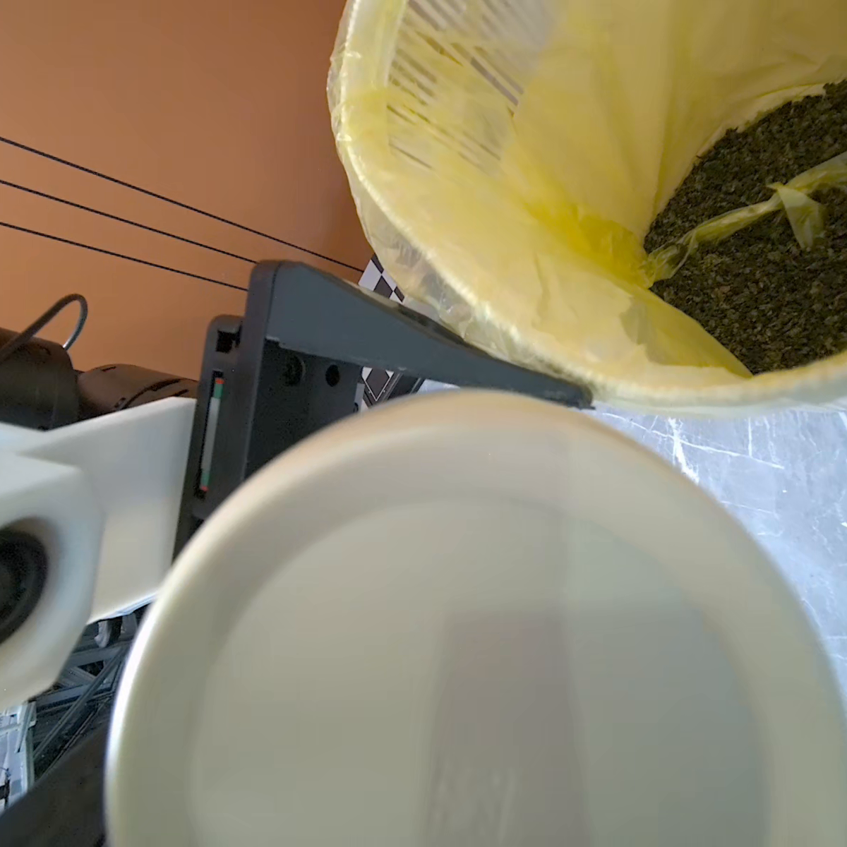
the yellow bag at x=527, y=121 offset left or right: right: 0.047 m
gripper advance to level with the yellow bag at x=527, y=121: 0.245 m
